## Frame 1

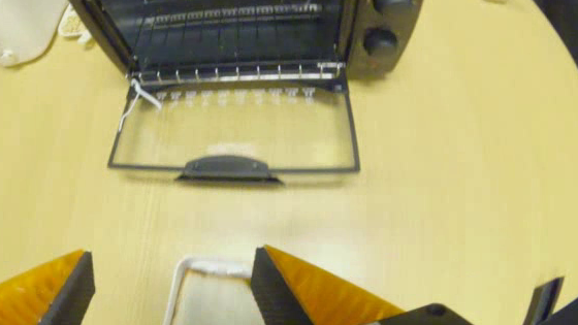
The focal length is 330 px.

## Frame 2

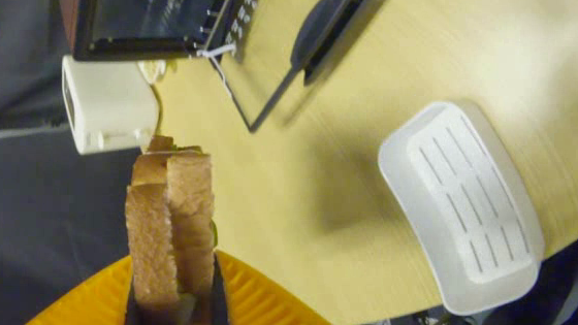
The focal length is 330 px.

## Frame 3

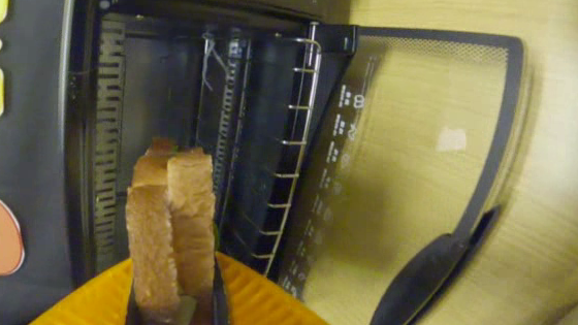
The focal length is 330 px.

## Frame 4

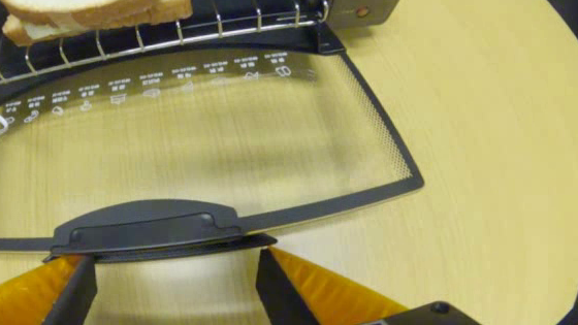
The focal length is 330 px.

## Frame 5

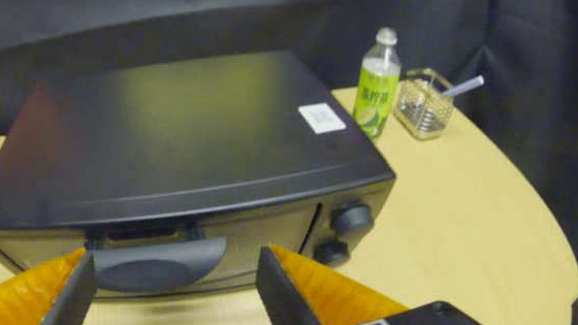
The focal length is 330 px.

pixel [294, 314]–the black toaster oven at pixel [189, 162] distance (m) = 0.15
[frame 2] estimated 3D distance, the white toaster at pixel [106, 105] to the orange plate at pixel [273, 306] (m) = 0.48
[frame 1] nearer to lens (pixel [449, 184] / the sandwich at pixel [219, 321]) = sandwich at pixel [219, 321]
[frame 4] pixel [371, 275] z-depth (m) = 0.17
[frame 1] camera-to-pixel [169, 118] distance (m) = 0.36
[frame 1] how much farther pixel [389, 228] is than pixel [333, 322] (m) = 0.22
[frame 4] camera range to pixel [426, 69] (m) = 0.23
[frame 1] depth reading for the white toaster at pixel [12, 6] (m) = 0.29
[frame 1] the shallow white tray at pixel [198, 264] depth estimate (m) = 0.29
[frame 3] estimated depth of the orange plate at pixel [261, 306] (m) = 0.10
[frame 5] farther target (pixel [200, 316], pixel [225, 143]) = pixel [200, 316]
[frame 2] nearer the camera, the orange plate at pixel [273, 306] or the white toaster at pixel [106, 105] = orange plate
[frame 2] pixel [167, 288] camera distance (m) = 0.10
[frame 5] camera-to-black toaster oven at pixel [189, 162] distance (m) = 0.22
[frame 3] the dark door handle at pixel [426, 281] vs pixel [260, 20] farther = pixel [260, 20]
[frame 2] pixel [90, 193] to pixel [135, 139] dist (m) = 0.37
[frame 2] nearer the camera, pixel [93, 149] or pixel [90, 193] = pixel [93, 149]
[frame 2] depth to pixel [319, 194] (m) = 0.33
